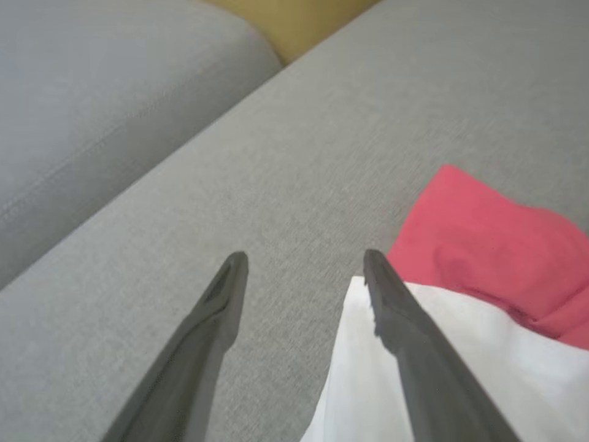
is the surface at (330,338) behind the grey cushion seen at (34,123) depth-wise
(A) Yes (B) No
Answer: B
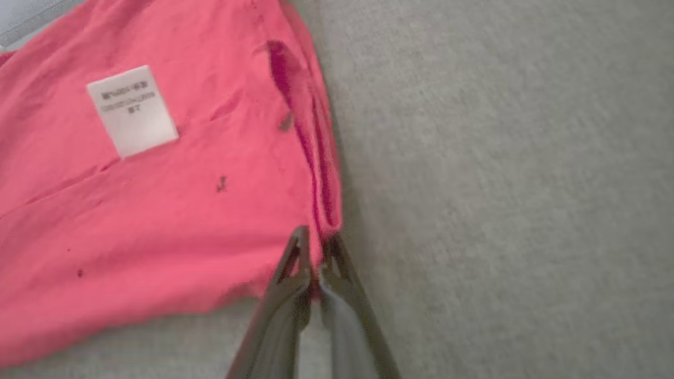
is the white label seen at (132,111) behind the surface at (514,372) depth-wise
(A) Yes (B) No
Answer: A
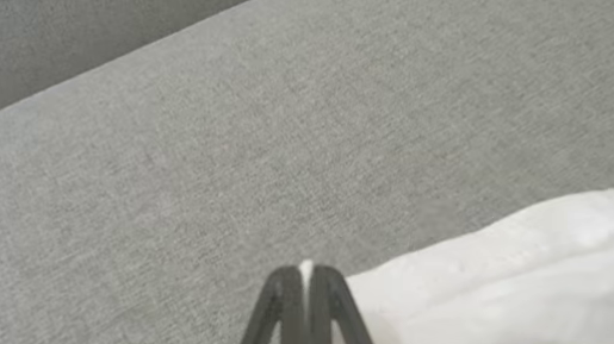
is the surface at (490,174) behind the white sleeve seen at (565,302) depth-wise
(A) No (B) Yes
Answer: B
